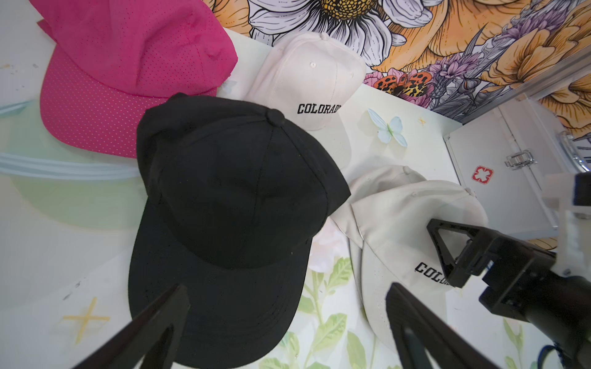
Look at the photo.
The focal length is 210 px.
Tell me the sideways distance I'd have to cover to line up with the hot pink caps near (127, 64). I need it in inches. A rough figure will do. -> Left: 7 in.
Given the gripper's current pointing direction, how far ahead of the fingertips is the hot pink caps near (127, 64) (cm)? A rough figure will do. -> About 18 cm.
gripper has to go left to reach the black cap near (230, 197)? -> Yes.
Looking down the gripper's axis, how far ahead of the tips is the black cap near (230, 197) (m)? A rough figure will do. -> About 0.07 m.
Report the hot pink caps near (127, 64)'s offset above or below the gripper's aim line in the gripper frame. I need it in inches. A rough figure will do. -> Up: 4 in.
